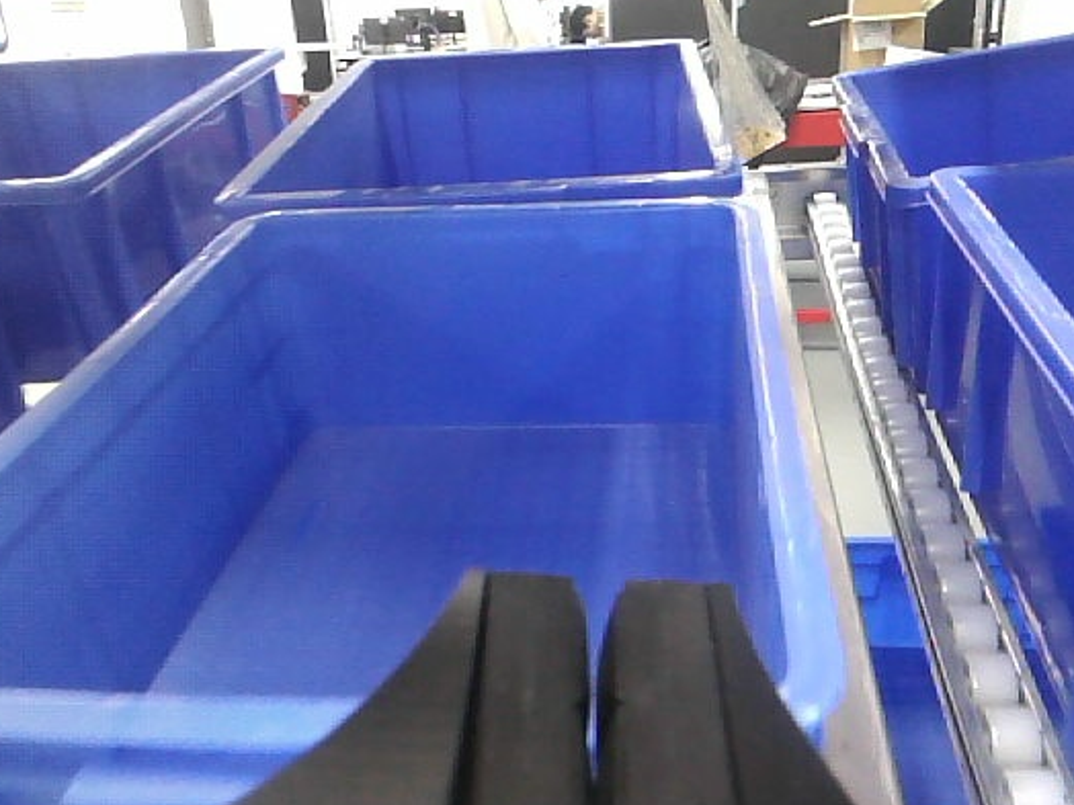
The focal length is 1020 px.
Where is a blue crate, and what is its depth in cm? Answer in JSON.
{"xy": [576, 121], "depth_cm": 110.1}
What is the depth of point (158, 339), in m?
0.52
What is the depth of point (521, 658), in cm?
10.5
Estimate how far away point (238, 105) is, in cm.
105.0
